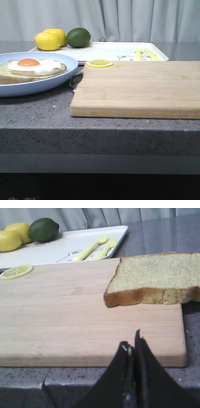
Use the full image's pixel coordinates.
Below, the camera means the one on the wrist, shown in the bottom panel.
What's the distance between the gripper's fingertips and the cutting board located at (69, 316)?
15.6 cm

